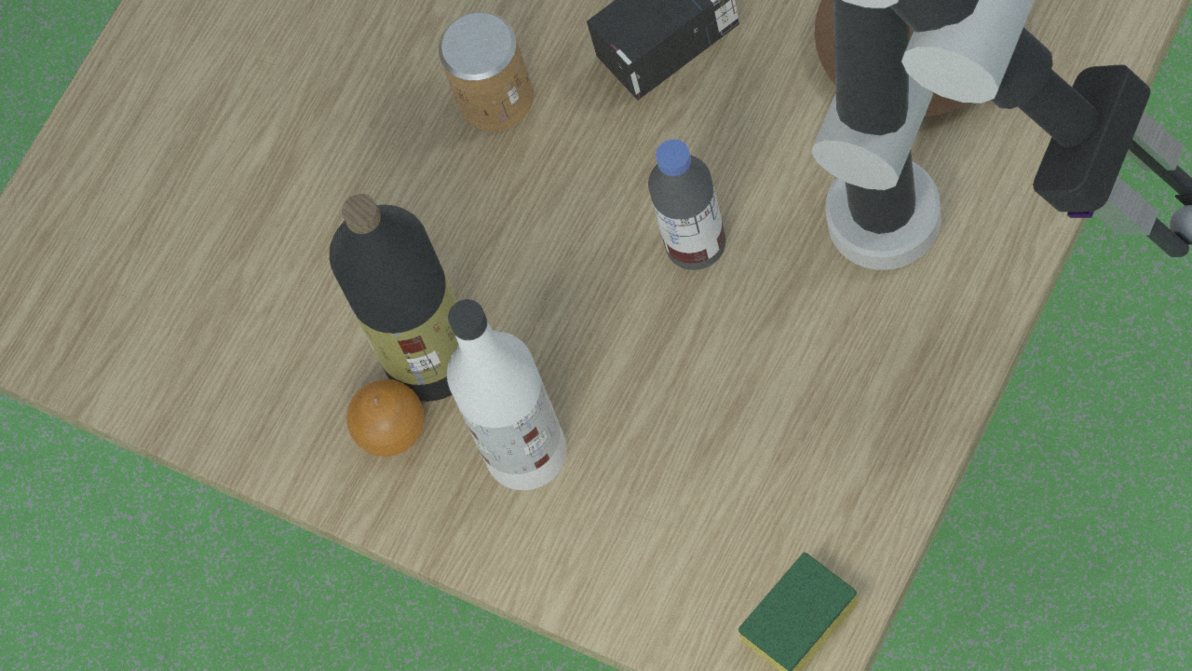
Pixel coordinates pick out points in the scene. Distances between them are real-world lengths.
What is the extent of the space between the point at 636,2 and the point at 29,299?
2.133 ft

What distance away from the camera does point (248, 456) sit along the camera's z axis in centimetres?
274.3

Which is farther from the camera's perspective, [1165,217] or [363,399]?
[1165,217]

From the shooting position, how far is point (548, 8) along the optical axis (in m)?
2.894

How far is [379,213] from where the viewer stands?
2.484m

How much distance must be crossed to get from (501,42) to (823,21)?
31.4 cm

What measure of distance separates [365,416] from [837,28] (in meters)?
0.588

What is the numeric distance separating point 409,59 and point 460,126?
94 millimetres

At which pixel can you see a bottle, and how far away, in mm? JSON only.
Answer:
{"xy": [686, 207], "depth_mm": 2640}

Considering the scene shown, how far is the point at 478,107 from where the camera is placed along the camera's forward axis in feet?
9.183

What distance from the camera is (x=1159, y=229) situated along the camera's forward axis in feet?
8.101

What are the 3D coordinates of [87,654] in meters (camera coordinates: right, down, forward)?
(-0.598, 0.375, 3.468)

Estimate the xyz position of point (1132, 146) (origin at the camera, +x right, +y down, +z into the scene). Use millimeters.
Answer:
(447, -157, 2460)

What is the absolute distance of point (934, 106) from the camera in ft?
9.083

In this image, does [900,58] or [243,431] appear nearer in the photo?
[900,58]

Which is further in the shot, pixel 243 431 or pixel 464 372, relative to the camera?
pixel 243 431

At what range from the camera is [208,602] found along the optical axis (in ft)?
11.395

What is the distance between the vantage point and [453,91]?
110.34 inches
